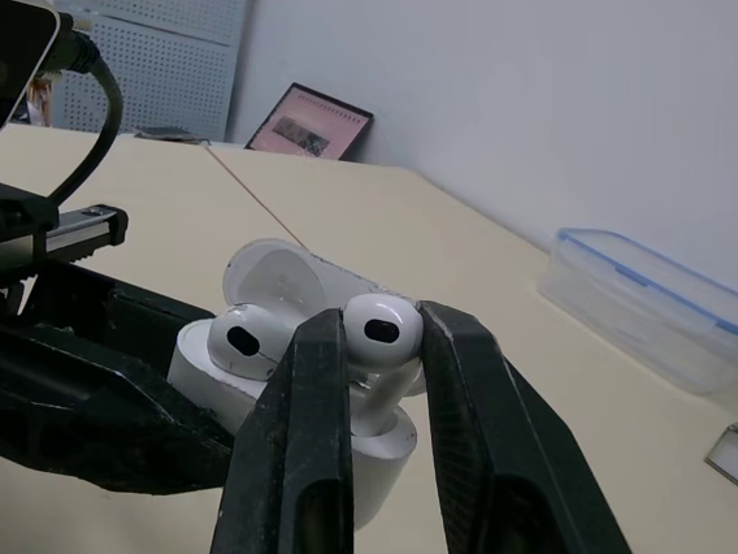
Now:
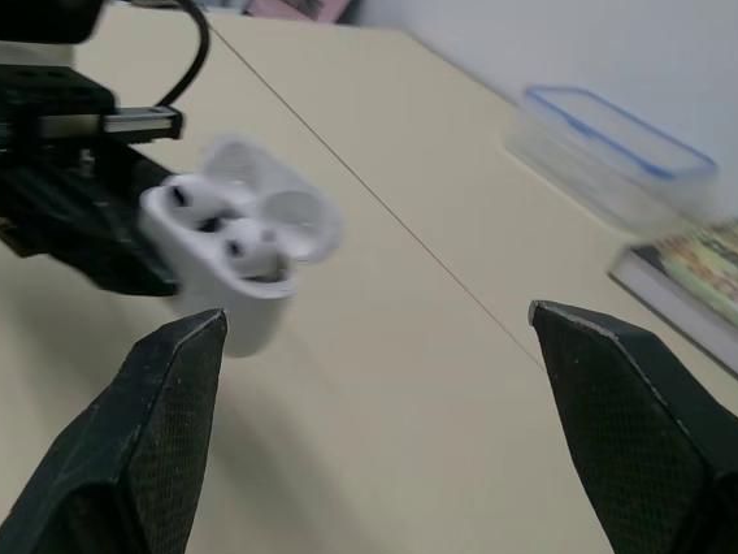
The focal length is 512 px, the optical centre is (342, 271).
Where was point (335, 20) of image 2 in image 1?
[340, 157]
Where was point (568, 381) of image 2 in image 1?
on the gripper
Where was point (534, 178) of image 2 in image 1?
[579, 330]
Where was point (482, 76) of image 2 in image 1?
[497, 215]
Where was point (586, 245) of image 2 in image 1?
[663, 416]
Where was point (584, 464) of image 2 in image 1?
on the gripper
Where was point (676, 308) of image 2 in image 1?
out of view
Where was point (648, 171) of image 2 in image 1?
[721, 328]
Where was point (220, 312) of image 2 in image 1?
on the gripper
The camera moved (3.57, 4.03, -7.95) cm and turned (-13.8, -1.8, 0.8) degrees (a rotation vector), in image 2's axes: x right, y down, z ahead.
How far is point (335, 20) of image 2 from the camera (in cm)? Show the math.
Same point in image 1: (340, 157)
Lens distortion: small
Corrected for the turn = (340, 157) rotated by (13.8, 1.8, -0.8) degrees = (354, 17)
Parallax in x = 354 − 335 = 19 px
Pixels from centre = 354 − 342 = 12 px
Depth = (focal length × move right − pixels from centre × move ahead) / parallax = (512 × 3.57 − 12 × (-7.95)) / 19 = (1827.84 − (-95.4)) / 19 = 1923.24 / 19 = 101.2 cm
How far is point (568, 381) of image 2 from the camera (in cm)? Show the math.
Same point in image 1: it moves with the camera, so can't triangulate
Depth by eye ≈ 8.8 cm
